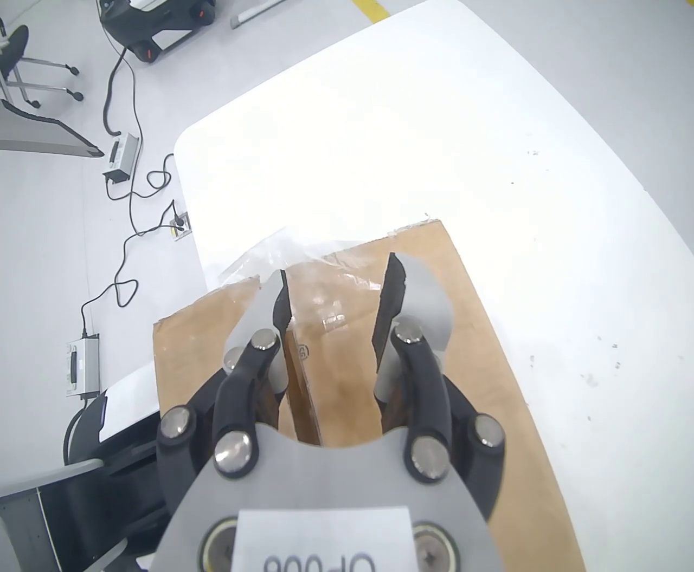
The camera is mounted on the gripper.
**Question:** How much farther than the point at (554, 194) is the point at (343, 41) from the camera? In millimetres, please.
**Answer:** Depth difference is 133 millimetres.

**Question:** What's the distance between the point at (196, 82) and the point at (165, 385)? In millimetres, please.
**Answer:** Approximately 1821 millimetres.

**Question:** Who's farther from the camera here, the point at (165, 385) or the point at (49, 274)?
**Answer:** The point at (49, 274), by depth.

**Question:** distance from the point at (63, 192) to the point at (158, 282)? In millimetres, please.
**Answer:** Looks like 1030 millimetres.

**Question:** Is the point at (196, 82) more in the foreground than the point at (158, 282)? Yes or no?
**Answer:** no

